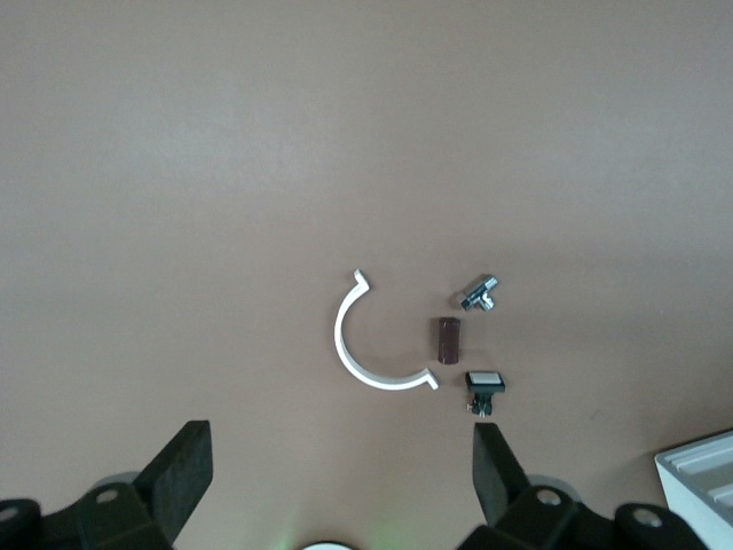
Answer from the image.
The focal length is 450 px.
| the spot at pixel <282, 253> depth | 0.615 m |
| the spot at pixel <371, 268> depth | 0.616 m |
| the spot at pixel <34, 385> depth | 0.660 m |
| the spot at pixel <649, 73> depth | 0.560 m |
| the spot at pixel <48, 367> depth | 0.654 m |
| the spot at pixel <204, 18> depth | 0.556 m |
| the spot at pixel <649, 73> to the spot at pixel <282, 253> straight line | 0.531 m |
